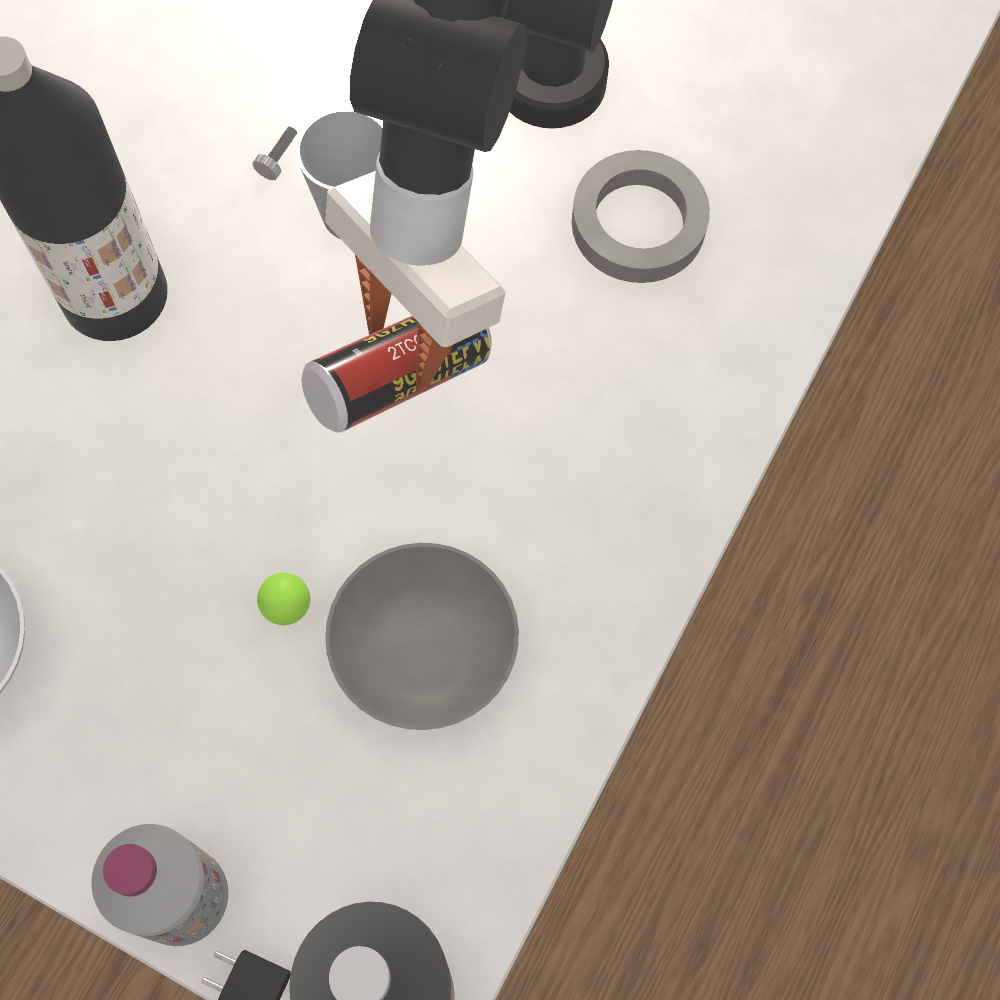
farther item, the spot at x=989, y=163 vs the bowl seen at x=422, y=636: the spot at x=989, y=163
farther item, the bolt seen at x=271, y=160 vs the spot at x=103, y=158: the bolt seen at x=271, y=160
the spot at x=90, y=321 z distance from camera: 1.173 metres
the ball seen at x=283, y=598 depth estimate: 1.090 metres
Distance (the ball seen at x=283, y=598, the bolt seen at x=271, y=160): 0.390 metres
